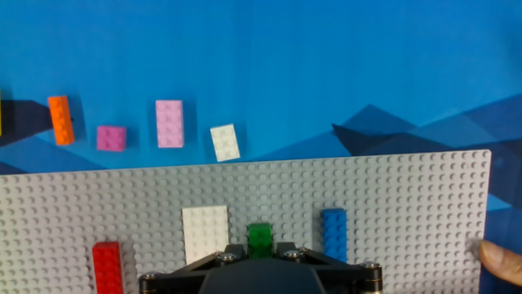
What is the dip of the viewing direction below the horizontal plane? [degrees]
78 degrees
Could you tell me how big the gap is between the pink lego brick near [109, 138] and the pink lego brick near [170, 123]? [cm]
2 cm
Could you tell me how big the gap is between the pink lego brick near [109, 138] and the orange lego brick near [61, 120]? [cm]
2 cm
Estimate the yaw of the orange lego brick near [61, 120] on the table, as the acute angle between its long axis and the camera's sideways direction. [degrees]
85 degrees
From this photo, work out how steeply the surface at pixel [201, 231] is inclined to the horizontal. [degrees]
2 degrees
